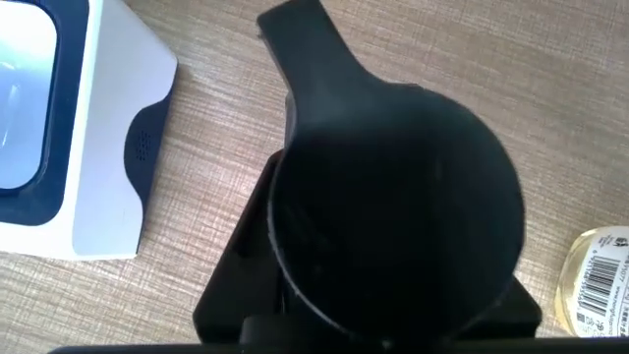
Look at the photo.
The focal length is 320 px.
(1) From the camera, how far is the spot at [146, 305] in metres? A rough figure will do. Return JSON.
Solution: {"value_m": 0.16}
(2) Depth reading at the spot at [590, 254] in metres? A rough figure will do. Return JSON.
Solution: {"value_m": 0.16}
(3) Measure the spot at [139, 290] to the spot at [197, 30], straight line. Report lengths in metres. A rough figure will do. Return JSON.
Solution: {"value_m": 0.15}
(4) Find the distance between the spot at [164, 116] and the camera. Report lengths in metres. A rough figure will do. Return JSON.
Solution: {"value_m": 0.17}
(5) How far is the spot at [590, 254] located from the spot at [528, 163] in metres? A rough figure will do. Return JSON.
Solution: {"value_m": 0.05}
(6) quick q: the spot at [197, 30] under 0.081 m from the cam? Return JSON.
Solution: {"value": false}
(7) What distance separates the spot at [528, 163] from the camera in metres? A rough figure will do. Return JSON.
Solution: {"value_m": 0.18}
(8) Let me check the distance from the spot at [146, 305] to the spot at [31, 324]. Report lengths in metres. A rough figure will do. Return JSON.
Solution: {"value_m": 0.06}
